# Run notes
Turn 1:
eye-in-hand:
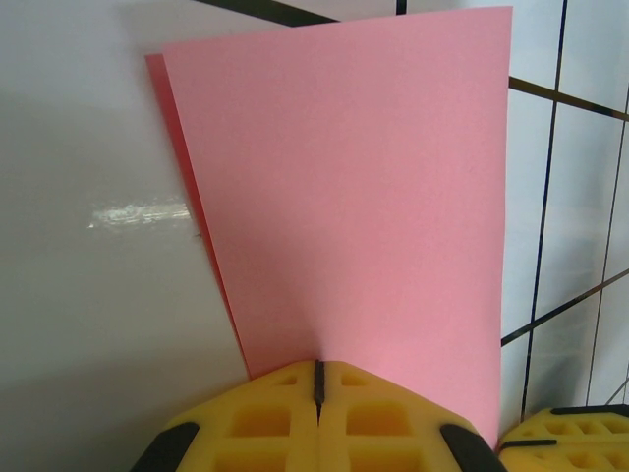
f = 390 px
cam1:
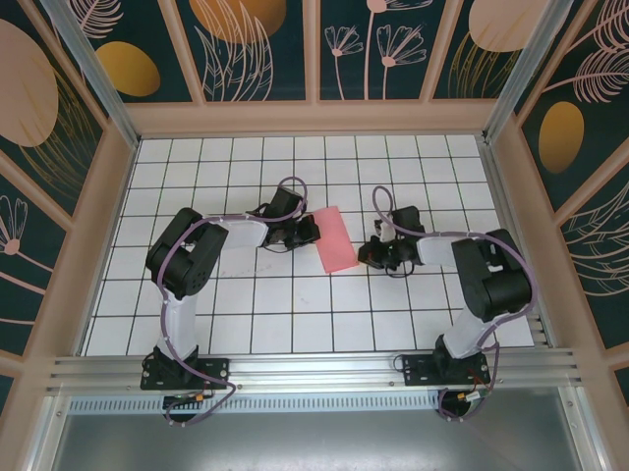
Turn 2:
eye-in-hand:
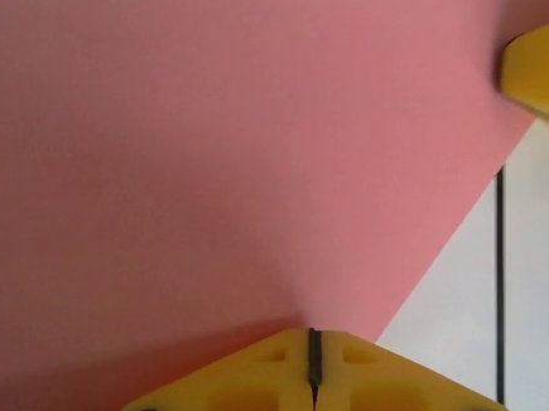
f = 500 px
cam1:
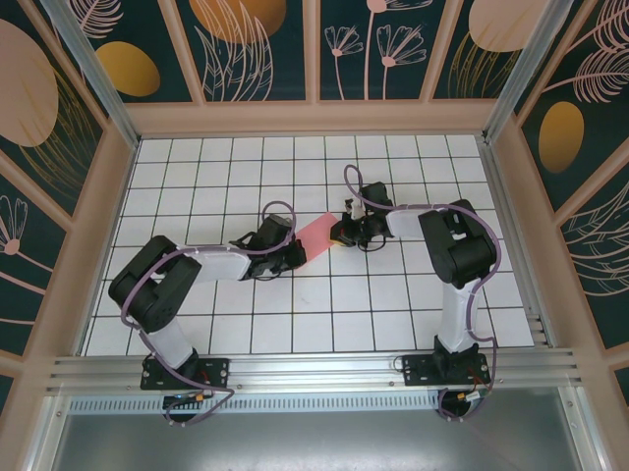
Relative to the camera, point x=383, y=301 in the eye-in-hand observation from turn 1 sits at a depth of 11 centimeters.
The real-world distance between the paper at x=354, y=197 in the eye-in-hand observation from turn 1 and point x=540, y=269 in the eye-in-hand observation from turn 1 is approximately 13 centimeters.
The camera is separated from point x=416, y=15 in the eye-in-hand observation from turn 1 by 10 centimeters.
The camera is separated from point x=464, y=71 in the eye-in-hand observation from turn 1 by 12 centimeters.
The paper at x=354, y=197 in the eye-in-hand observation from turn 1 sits 9 centimeters from the camera.
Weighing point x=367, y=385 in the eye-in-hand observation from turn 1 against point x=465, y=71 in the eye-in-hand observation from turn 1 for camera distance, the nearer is point x=367, y=385 in the eye-in-hand observation from turn 1.
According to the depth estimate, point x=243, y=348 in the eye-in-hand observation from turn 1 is 8 centimeters from the camera.
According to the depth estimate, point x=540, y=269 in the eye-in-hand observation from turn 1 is 17 centimeters from the camera.
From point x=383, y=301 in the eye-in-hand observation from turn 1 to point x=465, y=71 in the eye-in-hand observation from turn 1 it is 7 centimeters.
